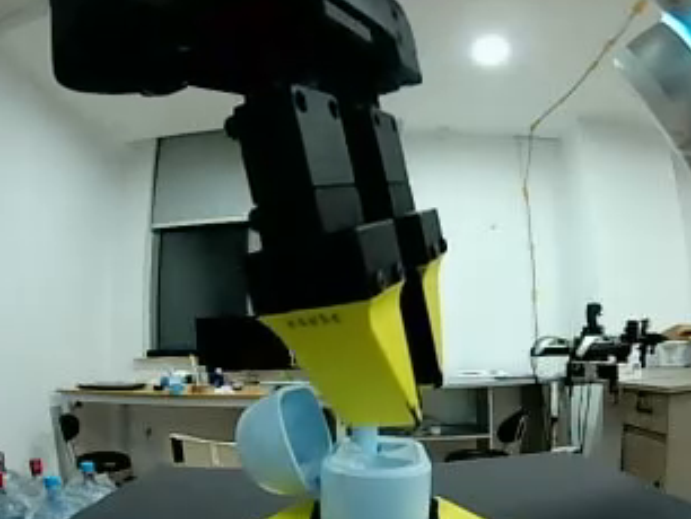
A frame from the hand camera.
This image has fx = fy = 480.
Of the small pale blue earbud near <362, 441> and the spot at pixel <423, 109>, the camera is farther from the spot at pixel <423, 109>.
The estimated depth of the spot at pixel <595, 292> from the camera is 2.71 metres.
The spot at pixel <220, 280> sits 3.17 metres from the camera.
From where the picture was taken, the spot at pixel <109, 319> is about 2.99 metres away.
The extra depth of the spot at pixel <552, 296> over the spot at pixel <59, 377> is 0.59 metres.
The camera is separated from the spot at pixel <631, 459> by 1.60 metres.
